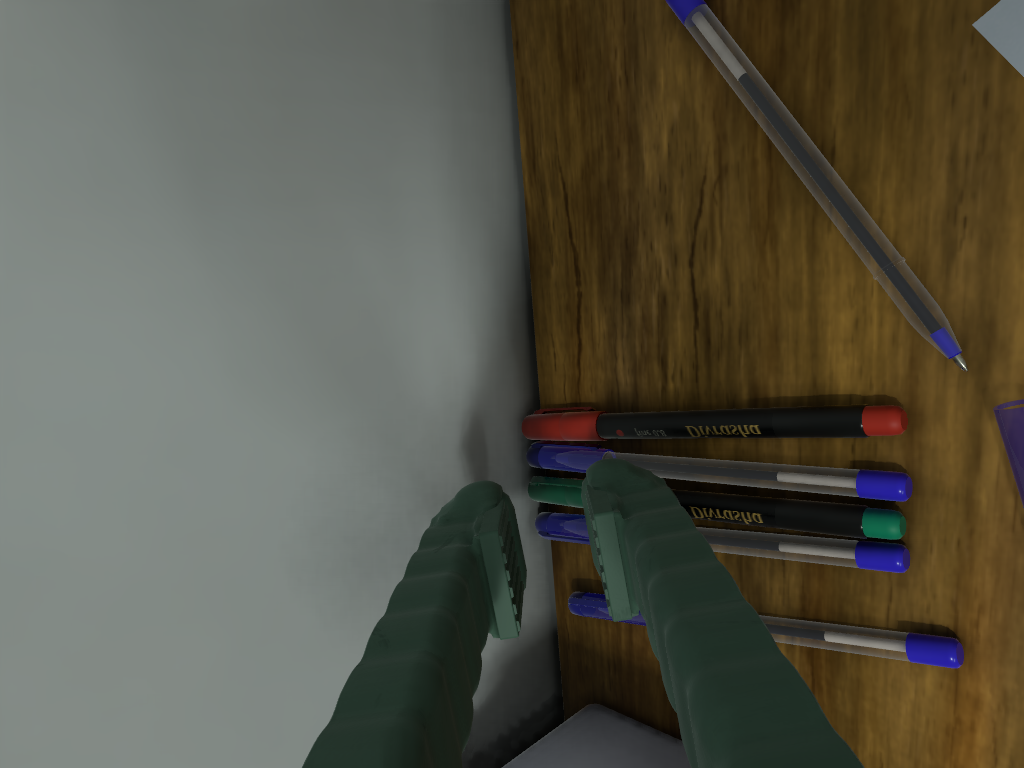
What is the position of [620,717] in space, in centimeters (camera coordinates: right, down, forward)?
(4.6, 14.0, 28.8)

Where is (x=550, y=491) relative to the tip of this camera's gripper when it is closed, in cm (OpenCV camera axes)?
(0.2, -0.6, 5.0)

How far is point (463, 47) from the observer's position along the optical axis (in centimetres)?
24.4

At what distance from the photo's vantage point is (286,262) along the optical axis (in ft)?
0.68

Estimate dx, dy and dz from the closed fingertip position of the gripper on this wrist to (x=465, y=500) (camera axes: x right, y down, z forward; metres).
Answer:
(-0.029, -0.013, -0.009)

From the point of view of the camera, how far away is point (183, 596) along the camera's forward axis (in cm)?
19.9

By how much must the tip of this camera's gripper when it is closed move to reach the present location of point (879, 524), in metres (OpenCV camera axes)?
(0.086, -0.012, -0.041)

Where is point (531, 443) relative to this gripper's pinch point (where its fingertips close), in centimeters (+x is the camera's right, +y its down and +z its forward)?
(-0.6, -2.5, 6.4)

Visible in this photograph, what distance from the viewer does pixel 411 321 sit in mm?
243

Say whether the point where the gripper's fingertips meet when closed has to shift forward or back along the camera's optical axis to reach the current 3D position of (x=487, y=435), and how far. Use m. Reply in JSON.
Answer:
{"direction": "forward", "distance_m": 0.046}

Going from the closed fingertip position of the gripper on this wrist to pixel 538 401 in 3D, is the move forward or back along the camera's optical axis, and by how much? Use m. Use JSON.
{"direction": "forward", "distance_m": 0.064}

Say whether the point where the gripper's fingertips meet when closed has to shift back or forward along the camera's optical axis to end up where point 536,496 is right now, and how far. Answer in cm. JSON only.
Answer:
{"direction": "forward", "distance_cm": 5.7}

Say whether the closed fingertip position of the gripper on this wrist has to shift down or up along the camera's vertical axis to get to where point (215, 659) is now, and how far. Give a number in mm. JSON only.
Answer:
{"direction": "down", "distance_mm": 33}

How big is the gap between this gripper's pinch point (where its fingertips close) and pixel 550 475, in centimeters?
6.5

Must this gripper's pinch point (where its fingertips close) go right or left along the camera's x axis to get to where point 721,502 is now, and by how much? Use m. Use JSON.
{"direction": "right", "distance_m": 0.054}

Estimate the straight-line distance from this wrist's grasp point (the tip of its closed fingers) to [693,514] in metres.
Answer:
0.05

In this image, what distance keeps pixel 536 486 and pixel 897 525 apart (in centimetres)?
13.7

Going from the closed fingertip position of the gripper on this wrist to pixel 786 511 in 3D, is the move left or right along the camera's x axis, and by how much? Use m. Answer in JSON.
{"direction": "right", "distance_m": 0.068}
